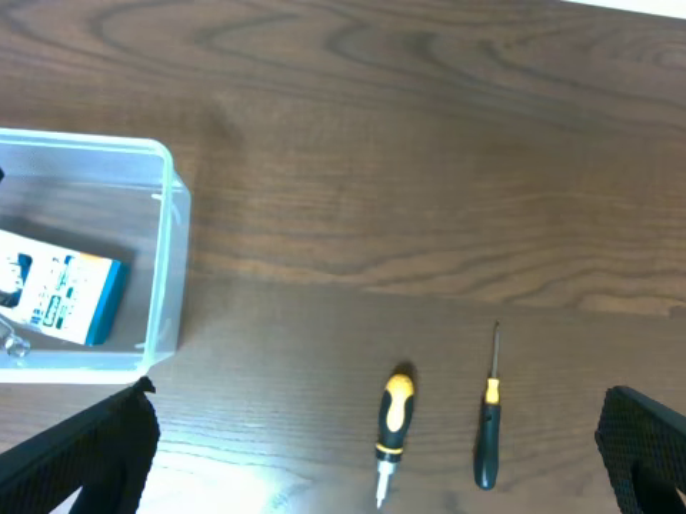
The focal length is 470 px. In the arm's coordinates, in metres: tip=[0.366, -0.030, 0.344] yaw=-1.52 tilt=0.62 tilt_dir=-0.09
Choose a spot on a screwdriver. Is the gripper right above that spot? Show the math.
Screwdriver: at (486, 444)
Going straight down, the gripper lands at: (337, 361)
Offset right in the image ≈ 0.138 m
Offset up in the image ≈ -0.076 m
Image right, in the arm's axes = (cos(yaw), sin(yaw)) = (cos(-1.52), sin(-1.52)) = (0.051, -0.999)
Image up, in the arm's axes = (-sin(yaw), cos(yaw)) = (0.999, 0.051)
Move = offset right × image right + offset up × image up = 0.138 × (0.051, -0.999) + (-0.076) × (0.999, 0.051) = (-0.069, -0.142) m
Goal = tip + move = (0.366, -0.030) + (-0.069, -0.142) = (0.297, -0.172) m
Distance to move = √((-0.069)² + (-0.142)²) = 0.158 m
Lined up (within 0.02 m)? 0.158 ≥ 0.02, so no
